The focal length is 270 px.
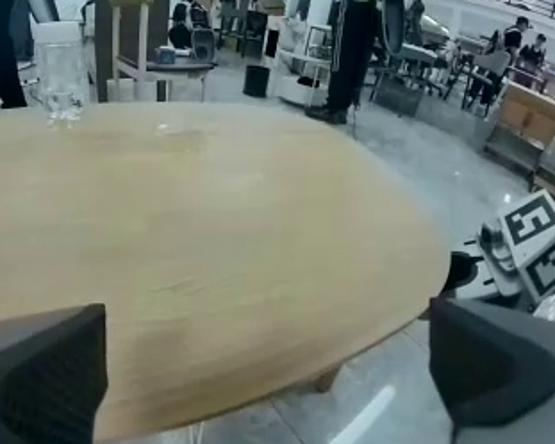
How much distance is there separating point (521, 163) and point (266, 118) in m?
2.853

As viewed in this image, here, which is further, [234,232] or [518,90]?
[518,90]

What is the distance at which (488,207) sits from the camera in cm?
140.5

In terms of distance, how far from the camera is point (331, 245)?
254 millimetres

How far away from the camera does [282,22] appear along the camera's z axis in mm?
3211

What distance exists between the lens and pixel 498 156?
7.485ft

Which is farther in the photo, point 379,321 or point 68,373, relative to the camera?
point 379,321

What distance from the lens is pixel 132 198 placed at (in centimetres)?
24.7

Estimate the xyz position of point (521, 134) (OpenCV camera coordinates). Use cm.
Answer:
(234.4, -73.6, 195.7)

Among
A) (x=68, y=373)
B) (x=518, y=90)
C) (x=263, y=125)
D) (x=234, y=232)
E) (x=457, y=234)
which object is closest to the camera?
(x=68, y=373)

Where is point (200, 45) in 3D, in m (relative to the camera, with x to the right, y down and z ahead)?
(-0.965, -2.171, 2.815)

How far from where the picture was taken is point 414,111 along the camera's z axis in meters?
2.876

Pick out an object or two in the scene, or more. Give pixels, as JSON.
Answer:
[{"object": "clear glass", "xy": [57, 74]}]

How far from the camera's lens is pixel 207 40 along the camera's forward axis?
280.1cm

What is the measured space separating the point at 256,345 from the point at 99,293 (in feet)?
0.368

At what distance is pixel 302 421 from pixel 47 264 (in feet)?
1.838

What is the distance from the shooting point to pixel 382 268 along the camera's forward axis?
0.792 feet

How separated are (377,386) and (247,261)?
0.567 metres
